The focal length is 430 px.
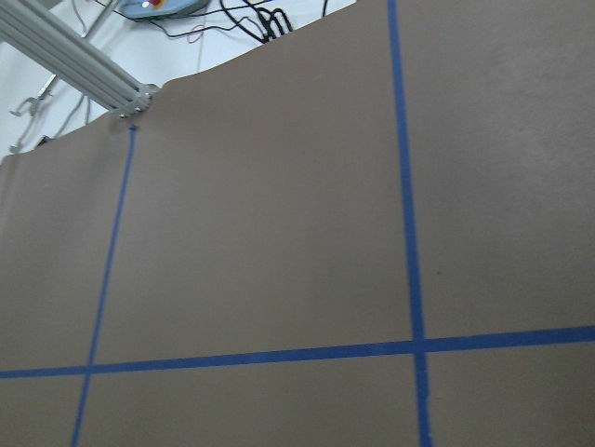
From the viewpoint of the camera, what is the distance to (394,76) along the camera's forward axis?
44.8cm

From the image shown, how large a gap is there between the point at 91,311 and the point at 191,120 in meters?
0.28

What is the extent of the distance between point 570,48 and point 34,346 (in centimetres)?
70.4

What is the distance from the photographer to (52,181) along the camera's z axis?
2.336ft

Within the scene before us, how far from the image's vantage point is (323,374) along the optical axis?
0.37 metres

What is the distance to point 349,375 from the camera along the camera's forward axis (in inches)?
14.27

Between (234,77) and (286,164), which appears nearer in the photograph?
(286,164)

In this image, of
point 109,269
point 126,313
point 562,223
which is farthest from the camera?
point 109,269

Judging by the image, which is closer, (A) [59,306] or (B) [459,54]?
(B) [459,54]

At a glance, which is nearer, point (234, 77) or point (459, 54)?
point (459, 54)

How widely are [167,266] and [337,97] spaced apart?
27.8 cm

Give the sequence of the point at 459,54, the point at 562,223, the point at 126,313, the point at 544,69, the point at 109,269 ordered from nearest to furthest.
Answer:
the point at 562,223, the point at 544,69, the point at 459,54, the point at 126,313, the point at 109,269

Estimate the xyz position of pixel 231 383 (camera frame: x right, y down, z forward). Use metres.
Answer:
(-0.064, 0.156, 0.414)

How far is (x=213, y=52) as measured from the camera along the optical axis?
0.81m

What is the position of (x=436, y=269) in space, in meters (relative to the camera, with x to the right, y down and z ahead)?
(0.116, 0.040, 0.358)

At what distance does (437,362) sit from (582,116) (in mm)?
228

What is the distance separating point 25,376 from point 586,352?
0.64 m

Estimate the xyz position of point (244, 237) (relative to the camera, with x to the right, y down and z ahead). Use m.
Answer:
(-0.059, 0.017, 0.470)

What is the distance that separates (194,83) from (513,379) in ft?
1.74

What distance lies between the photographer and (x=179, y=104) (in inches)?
24.05

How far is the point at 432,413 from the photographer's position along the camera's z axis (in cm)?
32.3

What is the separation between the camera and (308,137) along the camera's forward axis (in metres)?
0.47

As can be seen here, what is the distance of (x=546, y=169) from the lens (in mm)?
344
